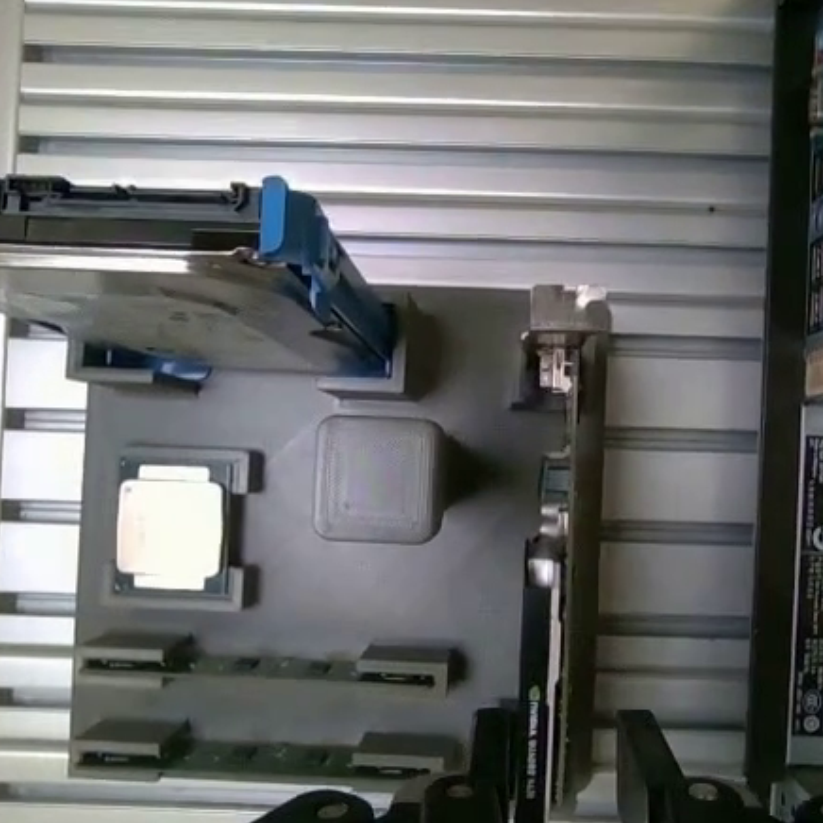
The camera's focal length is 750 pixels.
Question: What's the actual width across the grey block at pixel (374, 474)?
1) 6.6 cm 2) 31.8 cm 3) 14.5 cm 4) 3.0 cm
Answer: 4

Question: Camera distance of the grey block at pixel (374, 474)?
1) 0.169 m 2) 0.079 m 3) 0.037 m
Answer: 1

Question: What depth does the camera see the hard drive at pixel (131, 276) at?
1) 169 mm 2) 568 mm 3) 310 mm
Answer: 1

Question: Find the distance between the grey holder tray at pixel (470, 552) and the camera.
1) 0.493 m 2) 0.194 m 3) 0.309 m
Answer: 3

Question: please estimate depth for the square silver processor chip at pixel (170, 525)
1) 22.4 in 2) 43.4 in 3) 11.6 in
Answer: 3

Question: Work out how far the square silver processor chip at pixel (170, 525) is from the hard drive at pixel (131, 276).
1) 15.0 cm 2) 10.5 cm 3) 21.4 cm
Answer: 1

